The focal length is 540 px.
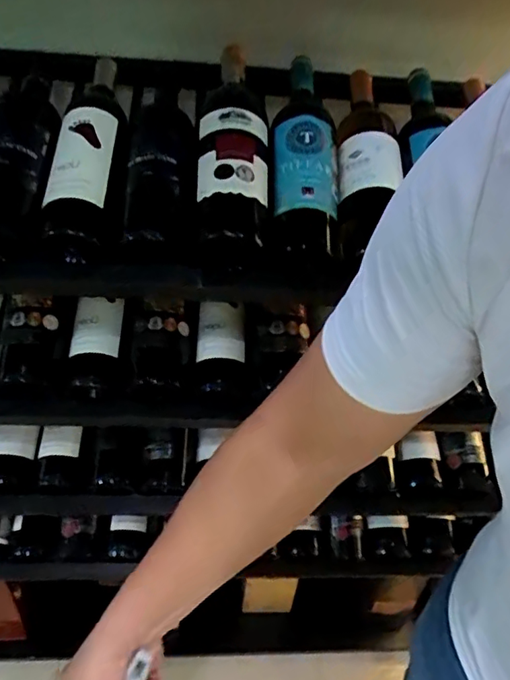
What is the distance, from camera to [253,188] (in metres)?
0.54

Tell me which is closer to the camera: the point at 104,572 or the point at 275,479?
the point at 275,479

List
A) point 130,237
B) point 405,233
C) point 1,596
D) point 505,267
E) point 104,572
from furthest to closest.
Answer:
point 1,596 > point 104,572 > point 130,237 > point 405,233 > point 505,267

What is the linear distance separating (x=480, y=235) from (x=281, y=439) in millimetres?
222

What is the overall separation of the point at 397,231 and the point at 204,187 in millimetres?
301

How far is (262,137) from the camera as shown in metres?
0.59

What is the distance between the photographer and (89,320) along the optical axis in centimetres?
67.5

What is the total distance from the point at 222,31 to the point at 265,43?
59mm

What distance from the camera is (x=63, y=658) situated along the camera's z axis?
4.036 feet

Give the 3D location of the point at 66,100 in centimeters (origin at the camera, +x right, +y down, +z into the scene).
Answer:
(-24.0, -30.4, 68.3)

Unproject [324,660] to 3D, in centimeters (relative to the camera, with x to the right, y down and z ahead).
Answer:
(16.1, 74.0, 124.3)

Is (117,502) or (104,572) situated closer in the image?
(117,502)

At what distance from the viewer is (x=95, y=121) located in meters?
0.57

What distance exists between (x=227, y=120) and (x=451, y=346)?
0.40 meters

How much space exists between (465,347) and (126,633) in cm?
38.6

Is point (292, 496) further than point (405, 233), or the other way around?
point (292, 496)

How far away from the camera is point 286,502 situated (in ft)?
1.39

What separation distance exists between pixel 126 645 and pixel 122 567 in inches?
19.64

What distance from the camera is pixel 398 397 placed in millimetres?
329

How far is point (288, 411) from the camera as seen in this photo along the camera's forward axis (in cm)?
41.0

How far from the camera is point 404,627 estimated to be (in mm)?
1252

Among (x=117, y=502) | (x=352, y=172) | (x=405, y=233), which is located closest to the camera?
(x=405, y=233)

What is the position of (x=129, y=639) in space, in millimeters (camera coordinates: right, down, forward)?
(-111, 264, 474)
